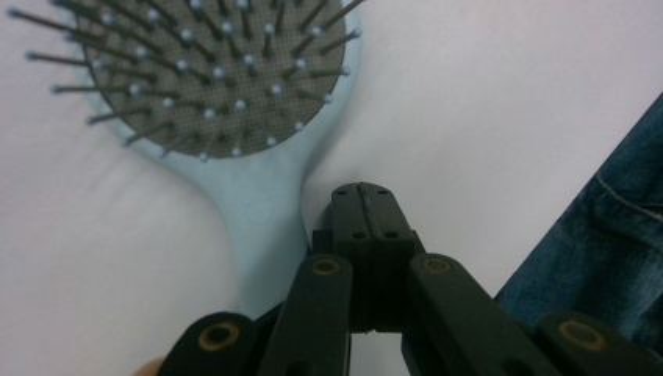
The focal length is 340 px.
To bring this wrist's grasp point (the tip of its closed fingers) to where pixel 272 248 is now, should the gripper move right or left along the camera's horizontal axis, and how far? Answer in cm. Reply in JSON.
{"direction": "left", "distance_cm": 2.5}

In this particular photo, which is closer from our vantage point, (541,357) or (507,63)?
(541,357)

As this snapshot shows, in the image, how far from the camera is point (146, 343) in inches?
4.10

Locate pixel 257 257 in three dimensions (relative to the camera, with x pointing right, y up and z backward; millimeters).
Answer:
(-19, -18, -88)

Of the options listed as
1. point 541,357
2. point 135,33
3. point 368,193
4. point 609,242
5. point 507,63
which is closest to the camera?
point 541,357

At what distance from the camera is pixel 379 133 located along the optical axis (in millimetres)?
115

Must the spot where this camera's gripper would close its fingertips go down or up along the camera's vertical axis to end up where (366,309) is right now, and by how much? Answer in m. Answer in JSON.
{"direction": "down", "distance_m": 0.021}

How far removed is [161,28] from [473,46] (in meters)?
0.100

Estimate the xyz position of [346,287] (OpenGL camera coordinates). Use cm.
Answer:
(0.3, -1.9, -6.5)

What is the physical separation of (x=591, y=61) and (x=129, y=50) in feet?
0.516

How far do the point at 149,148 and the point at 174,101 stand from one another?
0.013 m

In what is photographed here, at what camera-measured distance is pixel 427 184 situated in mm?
120

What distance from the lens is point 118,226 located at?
10.0cm

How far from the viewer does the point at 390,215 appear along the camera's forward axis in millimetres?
85

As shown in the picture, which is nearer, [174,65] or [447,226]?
[174,65]

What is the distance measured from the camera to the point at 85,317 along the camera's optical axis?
0.100 meters

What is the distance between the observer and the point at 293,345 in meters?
0.052

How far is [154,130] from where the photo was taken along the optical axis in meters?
0.078

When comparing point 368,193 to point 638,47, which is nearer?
point 368,193

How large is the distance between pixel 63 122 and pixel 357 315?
0.097m

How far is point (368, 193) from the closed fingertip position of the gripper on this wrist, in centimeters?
2.0

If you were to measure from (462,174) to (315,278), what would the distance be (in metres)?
0.078

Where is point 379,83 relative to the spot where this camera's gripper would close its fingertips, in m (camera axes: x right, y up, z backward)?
(0.006, 0.042, 0.000)

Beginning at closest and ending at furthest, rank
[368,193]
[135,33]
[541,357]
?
[541,357], [135,33], [368,193]

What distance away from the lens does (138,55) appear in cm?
7.5

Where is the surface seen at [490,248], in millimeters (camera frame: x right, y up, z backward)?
(60, -23, -128)
